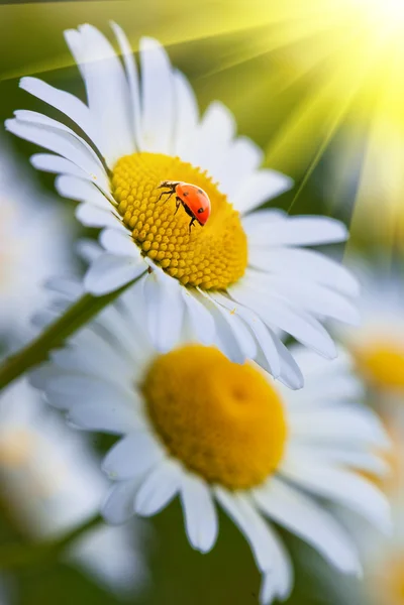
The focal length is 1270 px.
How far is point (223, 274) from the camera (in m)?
0.16
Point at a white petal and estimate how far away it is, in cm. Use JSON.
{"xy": [106, 94], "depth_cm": 16.3}
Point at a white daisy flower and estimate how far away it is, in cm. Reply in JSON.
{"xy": [155, 223], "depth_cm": 15.1}
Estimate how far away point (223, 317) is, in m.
0.15
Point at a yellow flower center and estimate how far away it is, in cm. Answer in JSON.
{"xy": [216, 415], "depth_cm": 17.3}
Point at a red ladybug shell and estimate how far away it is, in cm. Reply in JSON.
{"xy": [194, 201], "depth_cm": 15.2}
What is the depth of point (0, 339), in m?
0.19
